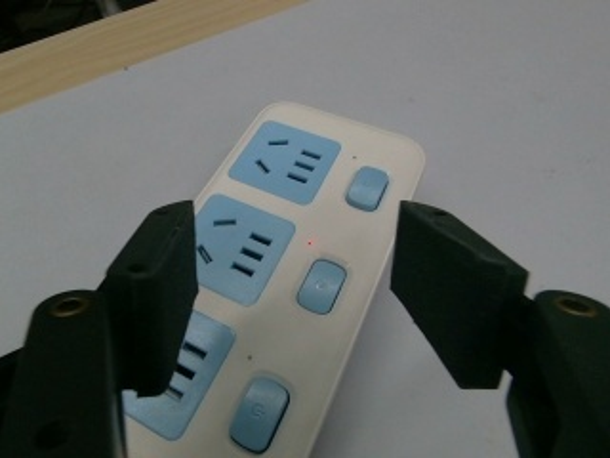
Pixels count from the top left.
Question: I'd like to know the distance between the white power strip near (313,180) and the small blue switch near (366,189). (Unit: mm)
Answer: 19 millimeters

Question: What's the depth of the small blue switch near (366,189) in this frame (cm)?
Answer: 15 centimeters

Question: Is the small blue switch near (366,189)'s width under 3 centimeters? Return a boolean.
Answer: true

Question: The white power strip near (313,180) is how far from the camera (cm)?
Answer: 15 centimeters

